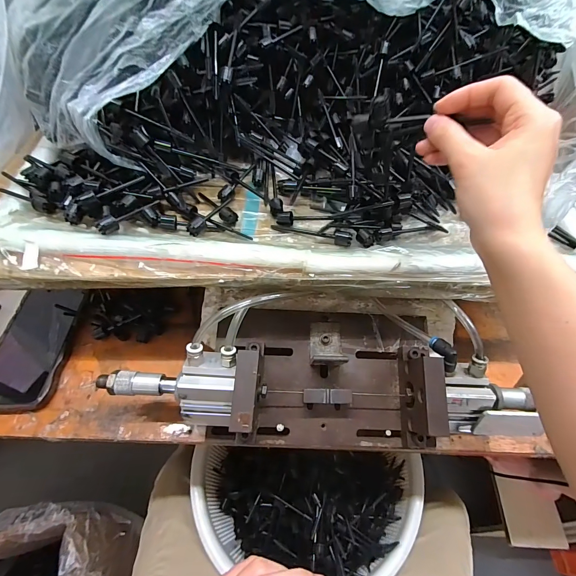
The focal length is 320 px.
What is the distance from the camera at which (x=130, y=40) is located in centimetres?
31.2

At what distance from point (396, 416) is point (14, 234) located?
1.365ft

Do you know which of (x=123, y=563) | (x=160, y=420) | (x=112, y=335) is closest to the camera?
(x=160, y=420)

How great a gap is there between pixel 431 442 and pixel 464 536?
0.29 metres

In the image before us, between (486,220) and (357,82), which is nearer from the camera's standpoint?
(486,220)

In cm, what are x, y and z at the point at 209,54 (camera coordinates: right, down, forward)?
(-8.0, -24.3, 34.7)

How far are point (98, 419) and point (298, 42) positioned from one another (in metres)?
0.49

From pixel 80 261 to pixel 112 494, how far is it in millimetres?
1179

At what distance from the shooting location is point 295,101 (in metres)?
0.41

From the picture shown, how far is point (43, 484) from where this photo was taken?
1.04 meters

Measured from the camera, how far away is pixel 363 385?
1.130 ft

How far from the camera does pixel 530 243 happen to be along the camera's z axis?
185mm

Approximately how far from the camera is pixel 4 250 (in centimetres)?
30.6

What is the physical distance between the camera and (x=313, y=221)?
0.35m

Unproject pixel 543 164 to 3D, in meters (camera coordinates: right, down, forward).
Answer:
(0.159, -0.076, 0.190)

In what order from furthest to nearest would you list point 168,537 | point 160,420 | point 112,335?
point 168,537 → point 112,335 → point 160,420

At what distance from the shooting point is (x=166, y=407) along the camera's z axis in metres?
0.36

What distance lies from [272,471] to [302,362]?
0.25 m

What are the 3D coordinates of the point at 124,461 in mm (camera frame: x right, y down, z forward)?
(-591, 637, 1165)

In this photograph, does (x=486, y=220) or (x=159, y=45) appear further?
(x=159, y=45)

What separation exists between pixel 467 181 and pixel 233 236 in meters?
0.22

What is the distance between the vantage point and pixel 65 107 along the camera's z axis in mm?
317

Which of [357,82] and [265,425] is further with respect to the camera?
[357,82]
